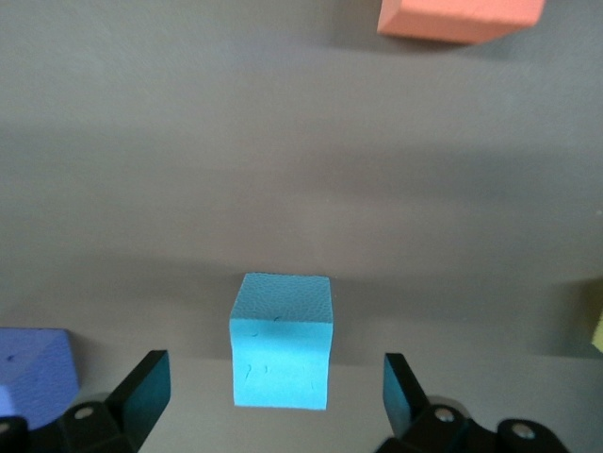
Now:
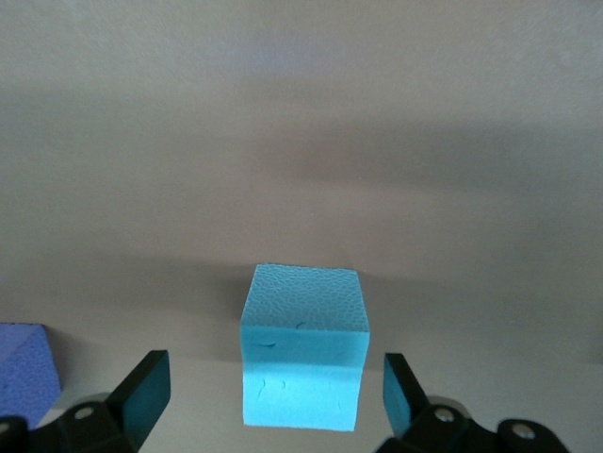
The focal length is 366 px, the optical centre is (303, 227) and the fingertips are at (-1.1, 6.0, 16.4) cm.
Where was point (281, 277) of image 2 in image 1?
[265, 283]
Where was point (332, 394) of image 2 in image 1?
[306, 377]
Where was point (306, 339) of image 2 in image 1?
[283, 329]
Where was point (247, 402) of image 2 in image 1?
[236, 385]
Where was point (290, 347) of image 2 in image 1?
[269, 336]
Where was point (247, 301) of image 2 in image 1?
[236, 301]
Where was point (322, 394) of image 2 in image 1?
[298, 377]
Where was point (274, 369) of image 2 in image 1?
[258, 355]
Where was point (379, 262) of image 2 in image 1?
[347, 269]
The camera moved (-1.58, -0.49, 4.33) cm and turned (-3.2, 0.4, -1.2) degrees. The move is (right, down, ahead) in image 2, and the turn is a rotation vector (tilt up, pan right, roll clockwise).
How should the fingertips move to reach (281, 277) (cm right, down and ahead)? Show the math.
In image 1: (265, 283)
Lens distortion: small
Without the rotation = (265, 283) rotated by (3.2, -0.4, 1.2) degrees = (262, 261)
Parallax in x = 262 - 281 = -19 px
Pixels from centre = 262 - 303 = -41 px
Depth = (focal length × move right - pixels from centre × move ahead) / parallax = (366 × (-1.58) - (-41) × 4.33) / (-19) = (-578.28 - (-177.53)) / (-19) = -400.75 / (-19) = 21.1 cm
Right of the camera = (x - centre x) × depth / focal length = (281 - 303) × 21.1 / 366 = -1.3 cm
Down from the camera = (y - centre y) × depth / focal length = (277 - 227) × 21.1 / 366 = 2.9 cm
Offset = (right, down, depth) - fingertips = (-1.3, 2.9, 21.1) - (-1.1, 6.0, 16.4) = (-0.2, -3.1, 4.7) cm
Between the fingers? no
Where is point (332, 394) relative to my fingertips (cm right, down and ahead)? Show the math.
In image 1: (306, 377)
Lens distortion: small
Without the rotation = (306, 377) rotated by (3.2, -0.4, 1.2) degrees = (301, 354)
Parallax in y = 354 - 394 = -40 px
Pixels from centre = 354 - 227 = 127 px
Depth = (focal length × move down - pixels from centre × move ahead) / parallax = (366 × (-0.49) - 127 × 4.33) / (-40) = (-179.34 - 549.91) / (-40) = -729.25 / (-40) = 18.2 cm
Right of the camera = (x - centre x) × depth / focal length = (332 - 303) × 18.2 / 366 = 1.4 cm
Down from the camera = (y - centre y) × depth / focal length = (394 - 227) × 18.2 / 366 = 8.3 cm
Offset = (right, down, depth) - fingertips = (1.4, 8.3, 18.2) - (-1.1, 6.0, 16.4) = (2.5, 2.3, 1.8) cm
Between the fingers? no
